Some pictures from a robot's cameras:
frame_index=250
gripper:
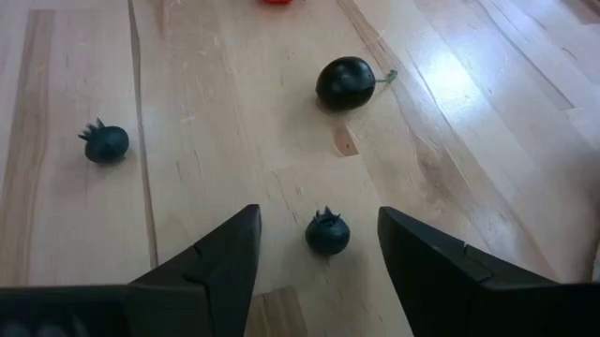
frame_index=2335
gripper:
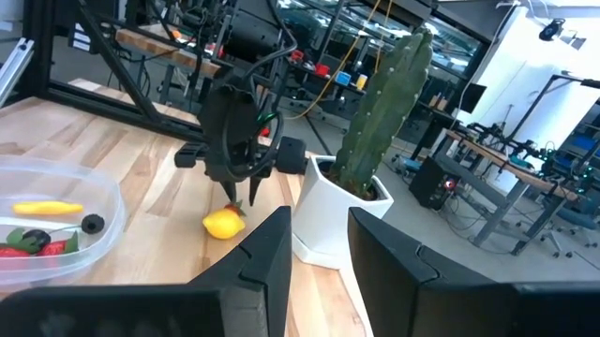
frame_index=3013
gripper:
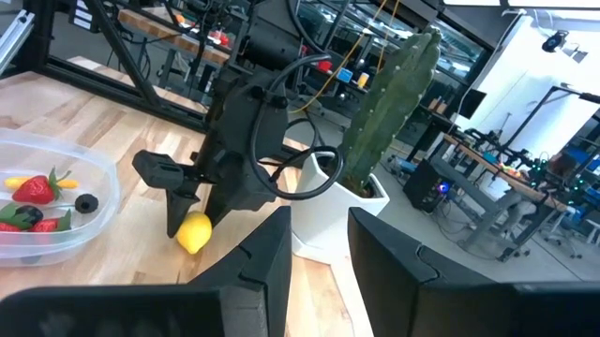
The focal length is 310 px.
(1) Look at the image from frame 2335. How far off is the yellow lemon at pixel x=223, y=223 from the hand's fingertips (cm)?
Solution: 34.9 cm
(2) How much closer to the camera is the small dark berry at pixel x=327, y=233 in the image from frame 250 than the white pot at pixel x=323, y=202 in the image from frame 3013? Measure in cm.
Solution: 33.5 cm
